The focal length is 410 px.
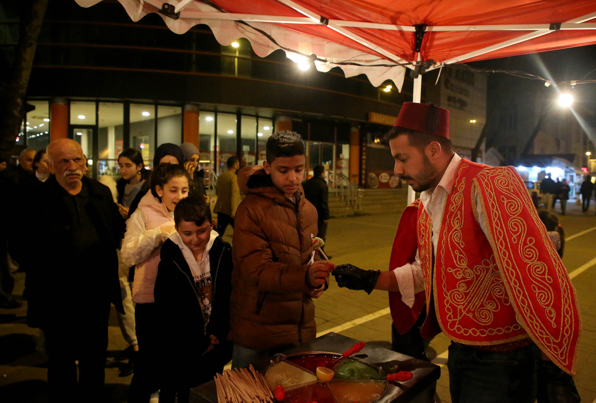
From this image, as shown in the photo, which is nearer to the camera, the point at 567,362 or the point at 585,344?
the point at 567,362

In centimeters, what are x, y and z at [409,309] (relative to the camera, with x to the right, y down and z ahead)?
(64, 62, 234)

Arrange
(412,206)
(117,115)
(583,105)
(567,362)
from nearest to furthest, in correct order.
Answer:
(567,362) → (412,206) → (583,105) → (117,115)

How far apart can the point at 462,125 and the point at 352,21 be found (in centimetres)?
3055

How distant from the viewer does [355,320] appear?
5293mm

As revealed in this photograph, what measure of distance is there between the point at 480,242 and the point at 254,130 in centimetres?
1883

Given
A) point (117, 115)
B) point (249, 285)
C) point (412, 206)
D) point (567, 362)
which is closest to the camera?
point (567, 362)

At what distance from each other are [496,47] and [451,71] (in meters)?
27.0

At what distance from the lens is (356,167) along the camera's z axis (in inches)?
945

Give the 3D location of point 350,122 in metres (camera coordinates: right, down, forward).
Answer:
(2.93, -4.46, 22.91)

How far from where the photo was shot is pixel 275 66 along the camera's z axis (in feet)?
61.0

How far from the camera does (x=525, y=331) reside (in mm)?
1641

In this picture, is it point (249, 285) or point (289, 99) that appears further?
point (289, 99)

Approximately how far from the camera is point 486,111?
33.7 m

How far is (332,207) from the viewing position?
1747 cm

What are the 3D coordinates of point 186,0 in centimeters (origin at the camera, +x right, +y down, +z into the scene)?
(-80, -144, 292)

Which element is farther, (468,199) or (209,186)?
(209,186)

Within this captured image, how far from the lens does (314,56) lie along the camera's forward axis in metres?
4.24

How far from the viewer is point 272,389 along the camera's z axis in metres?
1.62

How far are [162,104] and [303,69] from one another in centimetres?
1428

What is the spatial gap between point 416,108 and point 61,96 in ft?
58.1

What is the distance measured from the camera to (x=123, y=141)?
56.7ft

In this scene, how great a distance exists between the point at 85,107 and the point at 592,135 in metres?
58.0
